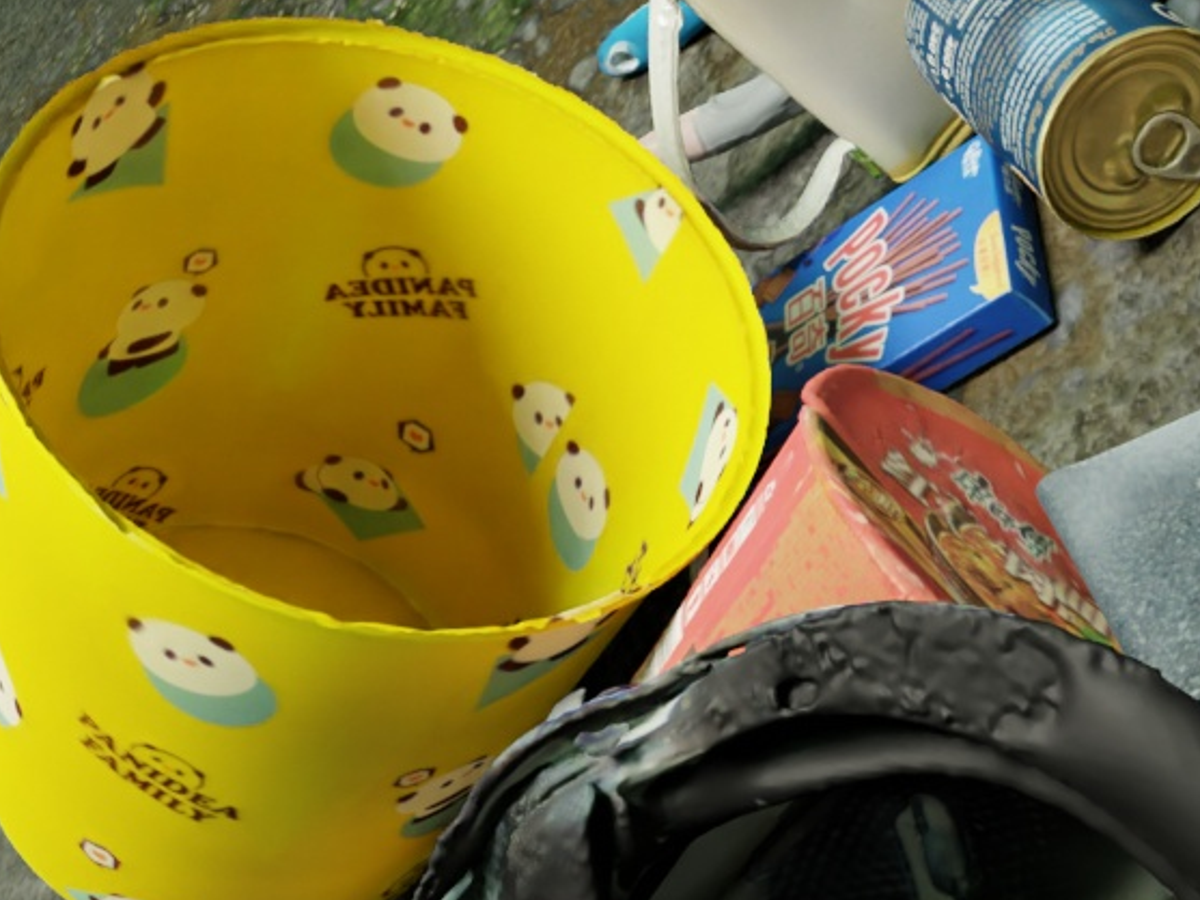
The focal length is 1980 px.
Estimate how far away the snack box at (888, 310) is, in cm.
72.4
